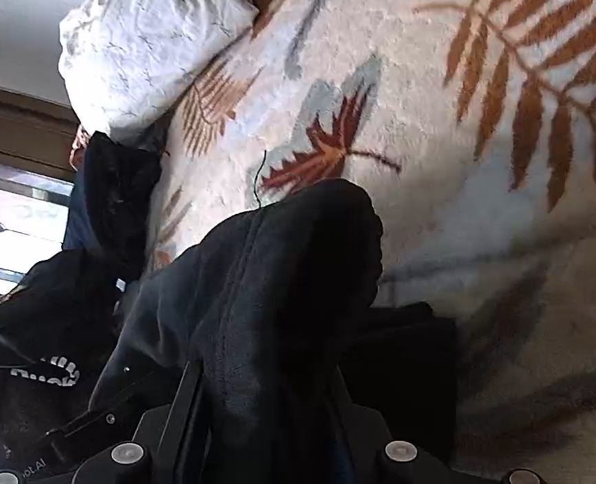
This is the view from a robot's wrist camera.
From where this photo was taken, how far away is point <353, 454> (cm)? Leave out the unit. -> 7.7
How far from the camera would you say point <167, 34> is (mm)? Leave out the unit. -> 445
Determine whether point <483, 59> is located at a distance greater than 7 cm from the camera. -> yes
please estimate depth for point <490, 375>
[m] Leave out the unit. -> 0.138
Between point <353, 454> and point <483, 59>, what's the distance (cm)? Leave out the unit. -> 18.2
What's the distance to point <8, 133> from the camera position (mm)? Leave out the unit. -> 998
